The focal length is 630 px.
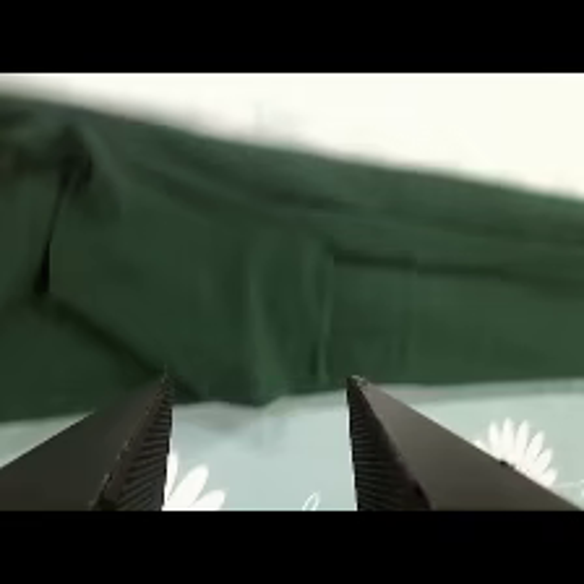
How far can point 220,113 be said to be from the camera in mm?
386

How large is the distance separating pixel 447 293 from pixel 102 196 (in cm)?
26.9

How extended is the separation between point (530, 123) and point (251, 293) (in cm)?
32.2

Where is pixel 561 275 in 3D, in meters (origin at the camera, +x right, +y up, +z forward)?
(0.256, 0.024, 0.553)

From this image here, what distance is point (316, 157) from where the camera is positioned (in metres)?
0.423

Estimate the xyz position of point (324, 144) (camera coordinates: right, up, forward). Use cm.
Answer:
(3.6, 10.8, 42.7)

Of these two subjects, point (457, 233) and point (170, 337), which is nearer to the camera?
point (170, 337)

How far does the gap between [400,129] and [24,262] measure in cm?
28.6

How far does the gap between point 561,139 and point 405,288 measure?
0.793 feet

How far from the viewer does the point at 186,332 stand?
363 mm

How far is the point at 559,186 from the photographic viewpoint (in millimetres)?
561

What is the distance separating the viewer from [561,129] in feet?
1.865

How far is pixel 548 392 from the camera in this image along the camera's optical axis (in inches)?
21.04

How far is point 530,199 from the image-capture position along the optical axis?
0.539 metres

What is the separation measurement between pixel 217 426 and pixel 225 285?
8.4cm

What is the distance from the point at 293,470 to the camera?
1.298 feet

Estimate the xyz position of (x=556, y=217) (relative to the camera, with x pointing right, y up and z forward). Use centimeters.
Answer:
(25.2, 7.5, 55.4)

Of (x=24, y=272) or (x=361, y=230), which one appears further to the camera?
(x=361, y=230)

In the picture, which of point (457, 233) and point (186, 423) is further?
point (457, 233)

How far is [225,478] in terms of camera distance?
1.215 ft

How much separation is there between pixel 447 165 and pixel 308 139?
0.130 metres
